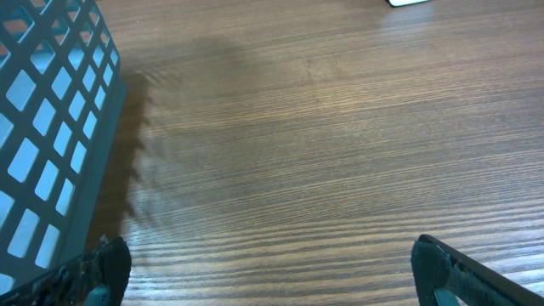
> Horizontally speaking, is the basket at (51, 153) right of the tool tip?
Nope.
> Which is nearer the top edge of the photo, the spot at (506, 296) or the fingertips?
The fingertips.
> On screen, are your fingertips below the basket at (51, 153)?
Yep.
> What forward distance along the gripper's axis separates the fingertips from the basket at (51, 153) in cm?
10.1
